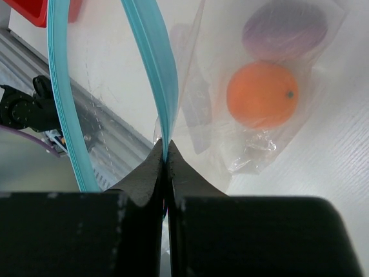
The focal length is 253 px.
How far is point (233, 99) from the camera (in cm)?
34.3
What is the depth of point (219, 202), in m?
0.034
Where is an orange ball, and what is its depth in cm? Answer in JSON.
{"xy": [261, 95], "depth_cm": 32.2}
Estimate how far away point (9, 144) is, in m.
0.678
